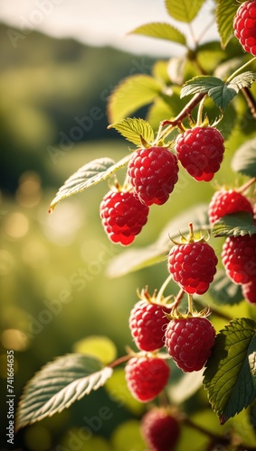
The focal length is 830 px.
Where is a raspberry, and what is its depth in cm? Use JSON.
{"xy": [153, 174], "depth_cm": 28.2}
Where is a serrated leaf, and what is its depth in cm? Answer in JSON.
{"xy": [160, 243], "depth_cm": 40.0}
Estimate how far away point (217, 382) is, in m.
0.292
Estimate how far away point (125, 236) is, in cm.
31.7
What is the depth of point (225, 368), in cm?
29.4
